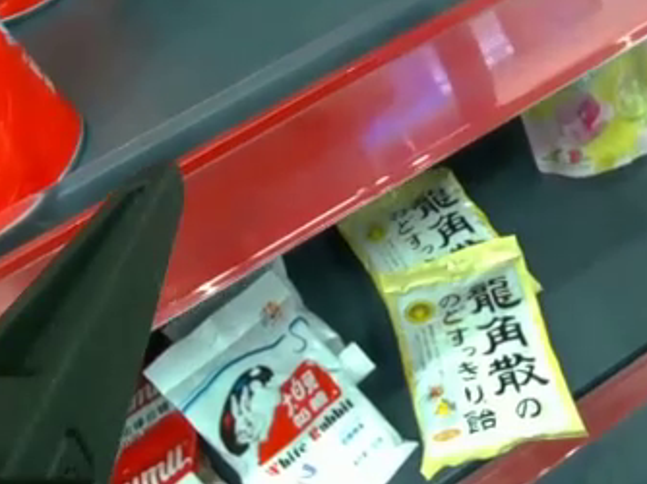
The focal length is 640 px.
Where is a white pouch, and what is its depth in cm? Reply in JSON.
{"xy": [254, 378], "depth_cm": 55.3}
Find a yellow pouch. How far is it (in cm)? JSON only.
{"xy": [491, 393], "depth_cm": 52.1}
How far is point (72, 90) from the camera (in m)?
0.211
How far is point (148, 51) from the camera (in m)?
0.214
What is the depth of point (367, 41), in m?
0.186
